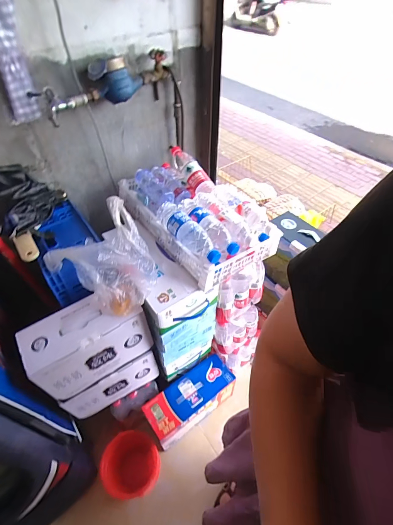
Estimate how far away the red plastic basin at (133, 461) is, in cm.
96.4
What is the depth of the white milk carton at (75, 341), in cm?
78.5
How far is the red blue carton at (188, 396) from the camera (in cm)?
108.5
